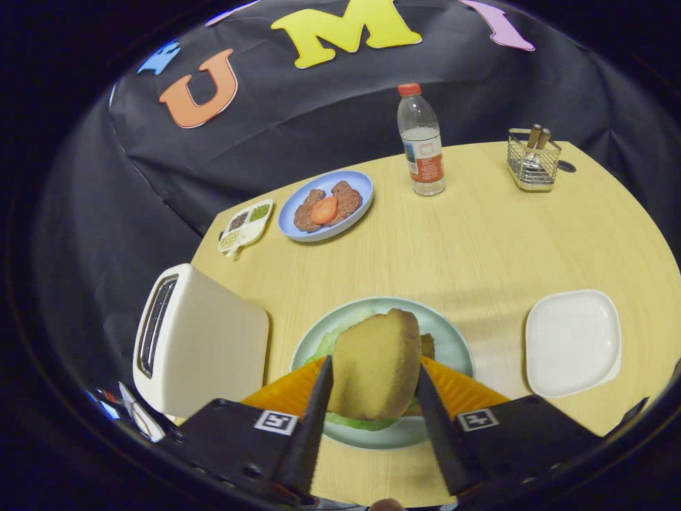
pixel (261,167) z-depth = 68.2 centimetres
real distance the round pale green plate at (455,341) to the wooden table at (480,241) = 17.2 centimetres
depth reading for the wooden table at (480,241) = 28.2 centimetres
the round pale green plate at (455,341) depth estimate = 19.8 centimetres
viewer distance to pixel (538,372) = 13.6 centimetres
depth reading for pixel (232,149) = 61.8 centimetres
